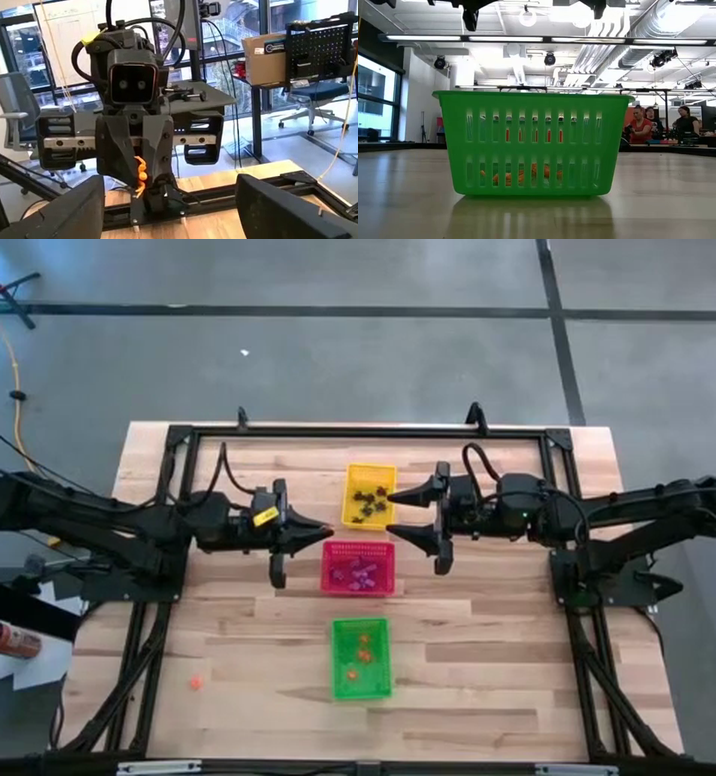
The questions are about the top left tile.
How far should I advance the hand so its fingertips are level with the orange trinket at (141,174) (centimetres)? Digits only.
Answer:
10
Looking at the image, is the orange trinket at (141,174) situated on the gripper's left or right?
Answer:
left
